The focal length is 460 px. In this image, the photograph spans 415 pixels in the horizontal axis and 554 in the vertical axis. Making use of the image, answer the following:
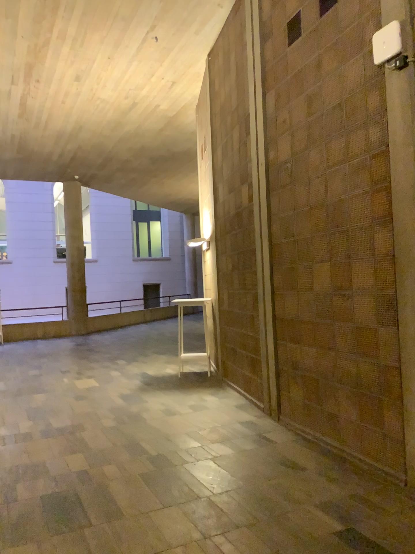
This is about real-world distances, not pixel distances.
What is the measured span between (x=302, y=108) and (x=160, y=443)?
3.26 m

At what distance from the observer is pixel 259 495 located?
3.06 m

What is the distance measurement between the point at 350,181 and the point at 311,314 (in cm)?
122

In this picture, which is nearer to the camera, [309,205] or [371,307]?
[371,307]

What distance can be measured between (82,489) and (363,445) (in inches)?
82.3

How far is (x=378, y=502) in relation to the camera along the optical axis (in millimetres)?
2883

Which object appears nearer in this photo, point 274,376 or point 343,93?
point 343,93

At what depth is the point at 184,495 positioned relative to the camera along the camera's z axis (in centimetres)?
310

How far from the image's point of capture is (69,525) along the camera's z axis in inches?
109

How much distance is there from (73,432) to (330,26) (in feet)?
14.1

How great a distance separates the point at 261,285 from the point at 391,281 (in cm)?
187

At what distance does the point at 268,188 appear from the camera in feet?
15.9

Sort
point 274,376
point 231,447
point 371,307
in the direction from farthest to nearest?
point 274,376, point 231,447, point 371,307

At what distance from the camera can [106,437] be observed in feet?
14.1

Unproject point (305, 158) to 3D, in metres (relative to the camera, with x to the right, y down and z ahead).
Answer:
(0.88, -1.01, 4.13)

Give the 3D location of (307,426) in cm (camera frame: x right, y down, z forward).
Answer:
(91, 141, 419)

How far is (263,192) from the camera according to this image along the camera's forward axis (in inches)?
193

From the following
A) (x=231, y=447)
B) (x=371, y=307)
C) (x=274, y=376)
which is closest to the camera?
(x=371, y=307)

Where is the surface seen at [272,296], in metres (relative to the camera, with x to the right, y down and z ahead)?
(0.68, 0.26, 4.77)

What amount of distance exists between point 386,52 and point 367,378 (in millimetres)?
2274

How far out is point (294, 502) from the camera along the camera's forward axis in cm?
294

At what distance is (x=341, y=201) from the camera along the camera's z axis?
367 centimetres
